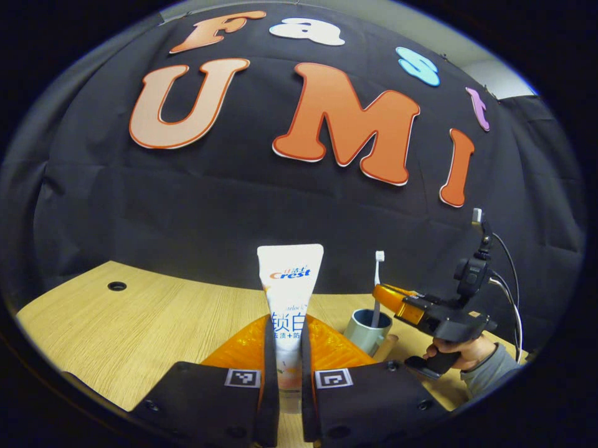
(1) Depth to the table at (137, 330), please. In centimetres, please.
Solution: Approximately 25.0 centimetres
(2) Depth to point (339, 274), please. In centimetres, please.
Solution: Approximately 59.1 centimetres
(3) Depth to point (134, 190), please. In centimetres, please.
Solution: Approximately 39.2 centimetres
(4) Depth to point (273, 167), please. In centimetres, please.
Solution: Approximately 44.4 centimetres
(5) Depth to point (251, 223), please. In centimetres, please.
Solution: Approximately 48.6 centimetres
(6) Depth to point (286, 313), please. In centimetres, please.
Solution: Approximately 11.3 centimetres
